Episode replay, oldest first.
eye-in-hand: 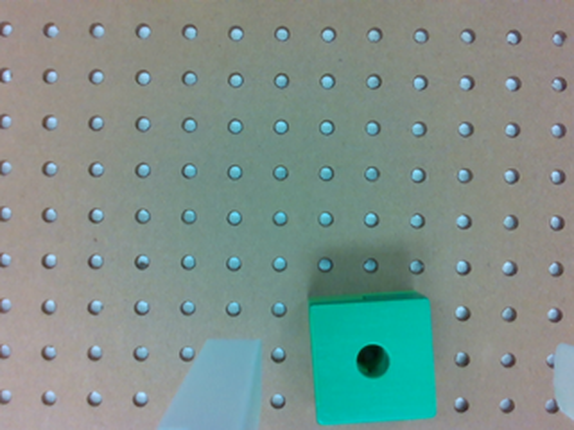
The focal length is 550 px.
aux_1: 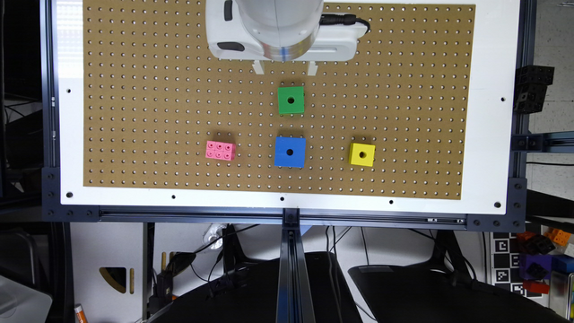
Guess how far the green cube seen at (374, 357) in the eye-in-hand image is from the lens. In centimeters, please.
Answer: around 37.5 centimeters
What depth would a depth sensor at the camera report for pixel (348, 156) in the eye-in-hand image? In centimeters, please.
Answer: around 38.6 centimeters
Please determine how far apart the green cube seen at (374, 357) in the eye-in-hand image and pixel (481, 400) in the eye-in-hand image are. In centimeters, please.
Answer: around 8.6 centimeters
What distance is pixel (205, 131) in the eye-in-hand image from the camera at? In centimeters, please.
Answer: around 38.5 centimeters
